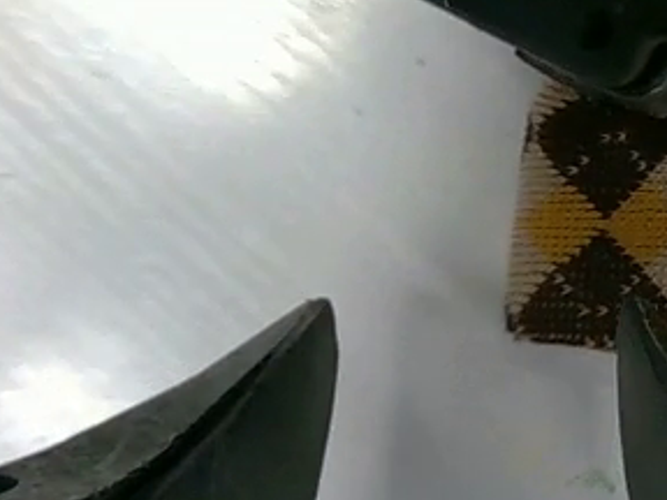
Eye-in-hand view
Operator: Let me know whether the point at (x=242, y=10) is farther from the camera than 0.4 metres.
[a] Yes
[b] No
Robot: b
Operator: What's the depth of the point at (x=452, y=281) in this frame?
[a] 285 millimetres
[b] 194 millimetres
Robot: b
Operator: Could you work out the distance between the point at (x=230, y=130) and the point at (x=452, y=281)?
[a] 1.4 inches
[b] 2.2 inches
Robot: b
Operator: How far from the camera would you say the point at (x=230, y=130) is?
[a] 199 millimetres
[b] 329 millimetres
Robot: a
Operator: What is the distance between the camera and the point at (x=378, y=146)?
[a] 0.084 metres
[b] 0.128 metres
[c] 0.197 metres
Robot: c
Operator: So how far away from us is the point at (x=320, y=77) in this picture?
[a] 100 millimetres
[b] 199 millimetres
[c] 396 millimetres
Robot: b
